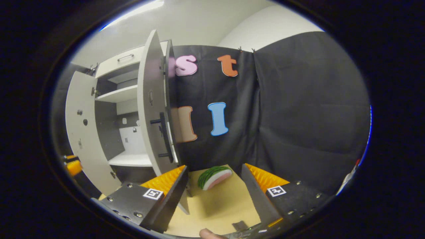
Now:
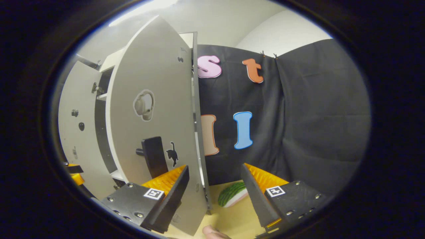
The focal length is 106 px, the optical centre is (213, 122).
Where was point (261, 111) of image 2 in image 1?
[235, 101]
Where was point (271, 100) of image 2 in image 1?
[246, 91]
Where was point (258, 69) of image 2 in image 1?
[233, 64]
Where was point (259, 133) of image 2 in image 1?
[234, 121]
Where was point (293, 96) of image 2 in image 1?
[267, 86]
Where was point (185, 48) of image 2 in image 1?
[162, 57]
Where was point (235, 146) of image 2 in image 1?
[212, 133]
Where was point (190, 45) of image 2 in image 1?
[164, 53]
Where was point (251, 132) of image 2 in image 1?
[226, 120]
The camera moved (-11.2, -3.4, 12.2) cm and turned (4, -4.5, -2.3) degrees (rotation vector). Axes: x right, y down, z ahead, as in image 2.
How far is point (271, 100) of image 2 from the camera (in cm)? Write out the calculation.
In image 1: (246, 91)
Lens distortion: too large to triangulate
Depth by eye: about 80.1 cm
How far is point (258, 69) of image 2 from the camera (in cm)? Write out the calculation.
In image 1: (233, 64)
Lens distortion: too large to triangulate
Depth by eye: about 78.2 cm
